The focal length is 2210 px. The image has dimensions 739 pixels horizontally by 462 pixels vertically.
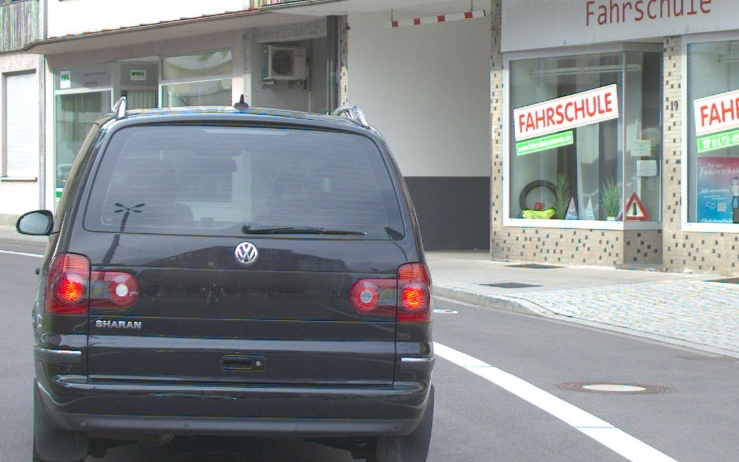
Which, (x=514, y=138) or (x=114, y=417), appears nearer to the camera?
(x=114, y=417)

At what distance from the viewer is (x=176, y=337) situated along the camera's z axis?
28.5 ft

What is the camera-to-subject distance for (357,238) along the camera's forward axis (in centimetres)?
890

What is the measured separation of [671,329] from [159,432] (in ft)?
40.7

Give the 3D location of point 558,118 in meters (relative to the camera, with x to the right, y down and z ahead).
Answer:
(2.61, -1.55, 30.47)

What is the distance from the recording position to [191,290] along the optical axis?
27.8 ft

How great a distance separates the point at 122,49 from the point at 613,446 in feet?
111

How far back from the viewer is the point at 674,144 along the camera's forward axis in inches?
1152

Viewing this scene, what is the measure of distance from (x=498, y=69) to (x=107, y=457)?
27320 millimetres

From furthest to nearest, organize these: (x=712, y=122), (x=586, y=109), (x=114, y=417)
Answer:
(x=586, y=109)
(x=712, y=122)
(x=114, y=417)

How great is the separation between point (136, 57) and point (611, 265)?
17971mm

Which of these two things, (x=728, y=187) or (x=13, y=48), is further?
(x=13, y=48)

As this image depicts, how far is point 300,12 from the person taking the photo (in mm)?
37554

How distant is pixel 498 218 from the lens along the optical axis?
120ft

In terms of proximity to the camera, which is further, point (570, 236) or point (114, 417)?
point (570, 236)

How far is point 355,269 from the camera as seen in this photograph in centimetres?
882

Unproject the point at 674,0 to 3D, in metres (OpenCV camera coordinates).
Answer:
(3.87, -2.90, 27.90)

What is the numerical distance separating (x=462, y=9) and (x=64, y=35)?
595 inches

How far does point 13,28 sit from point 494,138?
1735cm

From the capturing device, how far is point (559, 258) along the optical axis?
98.0 ft

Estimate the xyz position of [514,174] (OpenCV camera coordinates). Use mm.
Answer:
(2073, -800, 31446)

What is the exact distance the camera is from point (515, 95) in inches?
1232

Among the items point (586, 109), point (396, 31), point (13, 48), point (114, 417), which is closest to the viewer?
point (114, 417)
